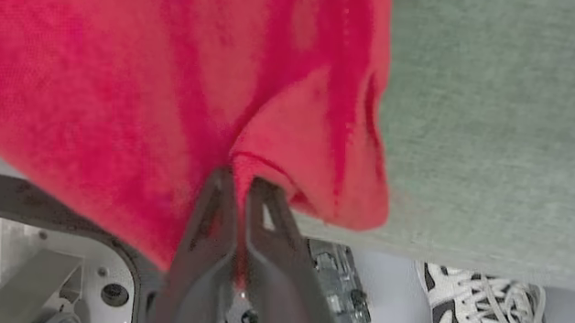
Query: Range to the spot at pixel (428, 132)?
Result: The spot at pixel (428, 132) sits about 13.0 centimeters away.
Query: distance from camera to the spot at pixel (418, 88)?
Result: Depth: 12.3 centimeters.
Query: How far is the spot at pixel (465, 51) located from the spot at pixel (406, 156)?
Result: Roughly 3.3 centimeters.
